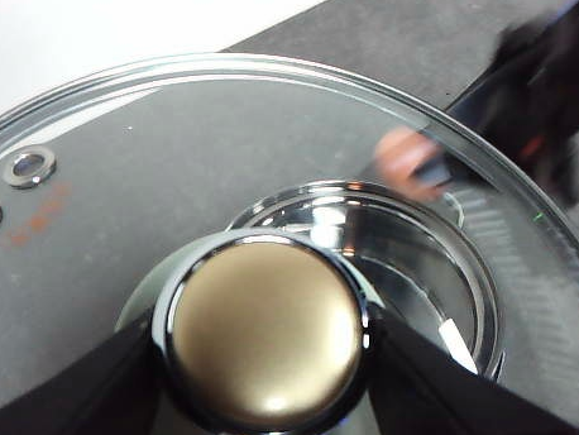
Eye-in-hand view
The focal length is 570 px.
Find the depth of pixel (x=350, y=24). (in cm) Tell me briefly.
From the viewpoint of this photo, pixel (x=350, y=24) is 93.1 cm away.
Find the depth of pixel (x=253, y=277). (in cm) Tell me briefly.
From the viewpoint of this photo, pixel (x=253, y=277) is 10.9 cm away.
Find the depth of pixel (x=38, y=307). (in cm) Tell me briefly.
From the viewpoint of this photo, pixel (x=38, y=307) is 61.0 cm away.
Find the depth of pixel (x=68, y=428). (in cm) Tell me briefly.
From the viewpoint of this photo, pixel (x=68, y=428) is 8.2 cm away.
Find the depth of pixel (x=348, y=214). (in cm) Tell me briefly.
From the viewpoint of this photo, pixel (x=348, y=214) is 52.3 cm away.
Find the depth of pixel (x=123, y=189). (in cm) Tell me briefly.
From the viewpoint of this photo, pixel (x=123, y=189) is 70.9 cm away.
